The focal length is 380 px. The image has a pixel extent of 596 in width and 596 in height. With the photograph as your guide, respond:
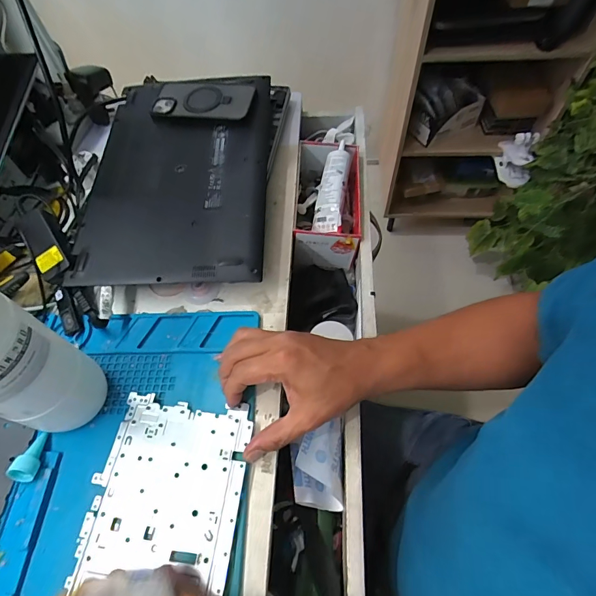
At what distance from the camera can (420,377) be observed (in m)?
0.375

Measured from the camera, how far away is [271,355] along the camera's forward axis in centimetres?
34.2

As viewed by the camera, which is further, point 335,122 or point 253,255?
point 335,122

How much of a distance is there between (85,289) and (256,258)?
21.1 cm

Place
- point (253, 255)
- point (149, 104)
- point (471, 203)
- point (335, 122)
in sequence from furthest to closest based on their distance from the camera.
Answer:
point (471, 203) → point (335, 122) → point (149, 104) → point (253, 255)

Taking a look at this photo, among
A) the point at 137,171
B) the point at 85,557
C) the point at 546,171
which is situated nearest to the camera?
the point at 85,557

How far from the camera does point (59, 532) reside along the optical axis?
0.337m

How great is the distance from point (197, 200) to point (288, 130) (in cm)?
23.4

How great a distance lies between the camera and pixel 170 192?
49.8 cm

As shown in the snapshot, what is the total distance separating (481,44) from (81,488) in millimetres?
1141

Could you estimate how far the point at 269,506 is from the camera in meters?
0.344

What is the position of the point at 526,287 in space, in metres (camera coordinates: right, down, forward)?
(0.782, -0.035, 1.293)

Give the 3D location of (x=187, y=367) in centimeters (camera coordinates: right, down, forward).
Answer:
(-12.0, 7.5, 41.0)

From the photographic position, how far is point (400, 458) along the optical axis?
516 mm

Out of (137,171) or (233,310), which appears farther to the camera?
(137,171)

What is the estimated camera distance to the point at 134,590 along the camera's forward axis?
0.278m

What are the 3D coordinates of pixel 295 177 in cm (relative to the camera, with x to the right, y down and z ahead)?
(-0.4, -17.6, 54.9)

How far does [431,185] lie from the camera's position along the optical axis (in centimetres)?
121.6

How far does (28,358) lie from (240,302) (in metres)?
0.219

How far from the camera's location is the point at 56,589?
0.312 meters

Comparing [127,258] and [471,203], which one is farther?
[471,203]

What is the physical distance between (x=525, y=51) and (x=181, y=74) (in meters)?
1.600

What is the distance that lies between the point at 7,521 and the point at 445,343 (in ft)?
1.441
